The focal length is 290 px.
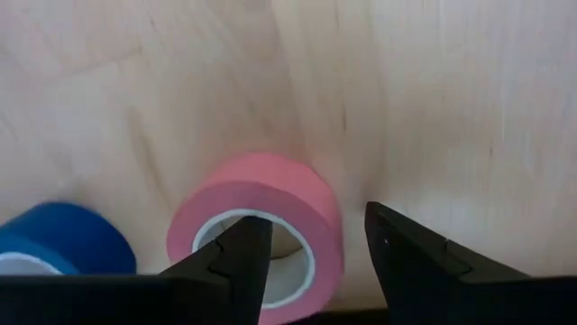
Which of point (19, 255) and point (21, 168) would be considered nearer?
point (19, 255)

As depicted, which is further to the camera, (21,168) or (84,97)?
(21,168)

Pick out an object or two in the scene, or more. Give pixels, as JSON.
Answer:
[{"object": "blue tape ring", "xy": [54, 236]}, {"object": "pinkish-red tape ring", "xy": [262, 203]}]

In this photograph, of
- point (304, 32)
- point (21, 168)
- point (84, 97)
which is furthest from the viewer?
point (21, 168)

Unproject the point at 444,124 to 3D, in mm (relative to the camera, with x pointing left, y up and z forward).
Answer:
(-54, 14, 101)

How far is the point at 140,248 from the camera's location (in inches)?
5.87

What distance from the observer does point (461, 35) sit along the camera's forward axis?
0.295ft

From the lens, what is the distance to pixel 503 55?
9.0cm

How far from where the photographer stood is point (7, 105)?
127mm

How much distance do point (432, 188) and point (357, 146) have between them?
0.033 meters

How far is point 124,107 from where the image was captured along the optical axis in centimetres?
11.9

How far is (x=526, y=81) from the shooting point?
9.2 centimetres

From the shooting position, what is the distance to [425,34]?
9.1 centimetres

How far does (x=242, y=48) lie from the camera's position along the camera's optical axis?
102 mm

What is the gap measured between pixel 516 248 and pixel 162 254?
159mm

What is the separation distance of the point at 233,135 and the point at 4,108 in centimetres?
10.5

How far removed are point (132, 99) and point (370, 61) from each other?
0.302 ft

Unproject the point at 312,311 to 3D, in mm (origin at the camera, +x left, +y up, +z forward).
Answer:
(-9, -57, 114)
